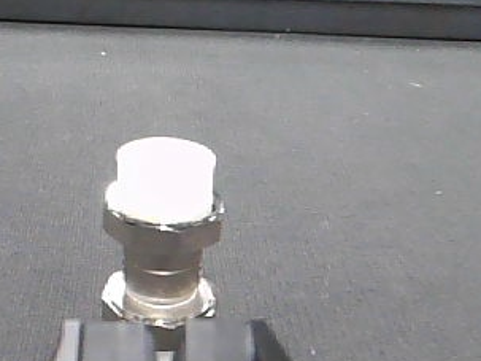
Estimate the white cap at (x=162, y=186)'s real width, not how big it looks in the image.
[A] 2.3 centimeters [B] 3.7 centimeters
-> [B]
